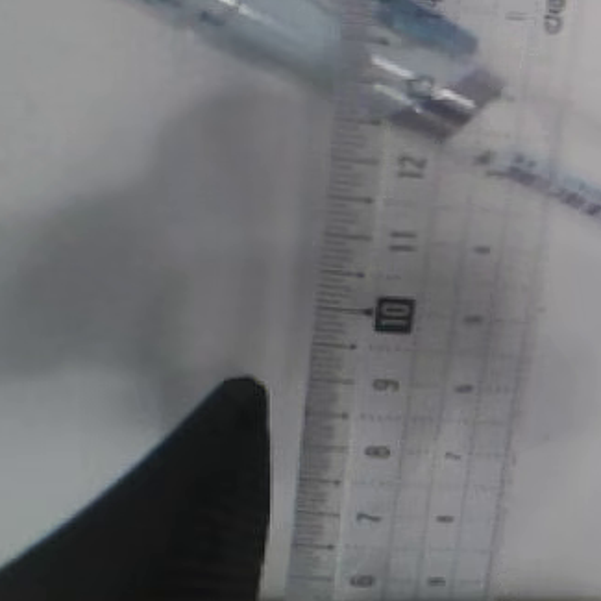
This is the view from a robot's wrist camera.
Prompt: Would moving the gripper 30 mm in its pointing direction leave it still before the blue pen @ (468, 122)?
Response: No.

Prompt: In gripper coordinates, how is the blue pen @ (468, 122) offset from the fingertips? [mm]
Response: right 2, up 40, forward 13

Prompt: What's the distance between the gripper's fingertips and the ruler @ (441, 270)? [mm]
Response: 23

